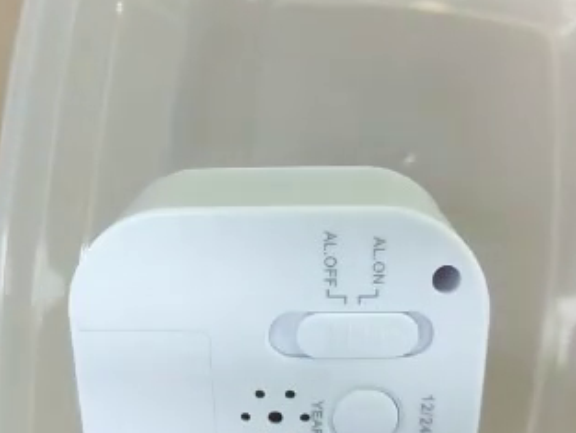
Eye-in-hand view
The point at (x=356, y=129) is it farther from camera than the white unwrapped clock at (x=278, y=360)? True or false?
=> True.
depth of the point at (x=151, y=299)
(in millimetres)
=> 94 mm.
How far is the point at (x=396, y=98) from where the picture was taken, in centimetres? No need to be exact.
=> 25 cm.
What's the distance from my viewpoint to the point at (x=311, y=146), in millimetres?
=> 250 mm.
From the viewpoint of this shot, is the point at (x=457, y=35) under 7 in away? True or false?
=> False.
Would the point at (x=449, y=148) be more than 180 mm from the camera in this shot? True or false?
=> True.
